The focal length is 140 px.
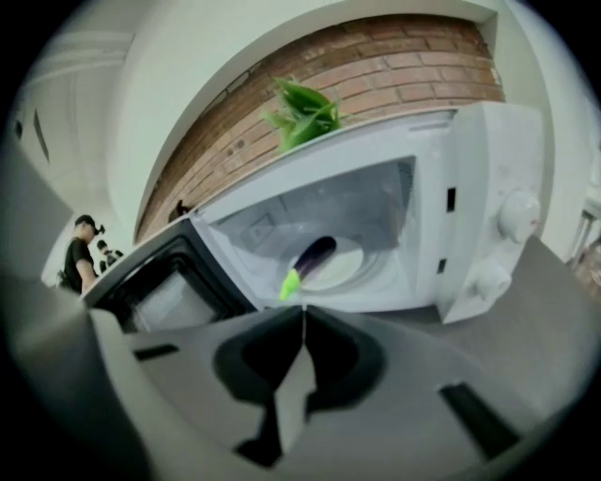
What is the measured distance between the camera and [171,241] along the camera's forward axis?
165 millimetres

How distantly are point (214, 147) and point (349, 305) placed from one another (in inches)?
30.82

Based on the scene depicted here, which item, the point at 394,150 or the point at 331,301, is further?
the point at 331,301

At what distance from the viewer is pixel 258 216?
1.145ft

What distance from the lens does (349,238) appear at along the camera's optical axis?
1.104 feet

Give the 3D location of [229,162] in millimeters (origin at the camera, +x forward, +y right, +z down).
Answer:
(548, -328, -335)

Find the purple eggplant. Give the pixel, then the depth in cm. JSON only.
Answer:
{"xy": [317, 253], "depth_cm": 25.4}

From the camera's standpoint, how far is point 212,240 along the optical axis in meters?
0.21

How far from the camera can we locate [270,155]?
483 mm

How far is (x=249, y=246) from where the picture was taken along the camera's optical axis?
30.2 centimetres

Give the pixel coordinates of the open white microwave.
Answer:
[487,187]

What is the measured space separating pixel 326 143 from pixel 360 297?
0.656 ft

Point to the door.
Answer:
(159,281)

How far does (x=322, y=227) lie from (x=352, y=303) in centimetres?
25.8

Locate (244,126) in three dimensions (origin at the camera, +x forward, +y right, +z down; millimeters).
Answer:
(446, -229, -437)

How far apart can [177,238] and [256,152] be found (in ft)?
1.51

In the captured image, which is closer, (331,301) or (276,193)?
(276,193)

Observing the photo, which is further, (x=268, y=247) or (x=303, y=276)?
(x=268, y=247)

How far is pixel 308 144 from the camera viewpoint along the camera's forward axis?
10.1 centimetres

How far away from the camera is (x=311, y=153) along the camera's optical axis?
106 millimetres

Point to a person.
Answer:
(81,249)
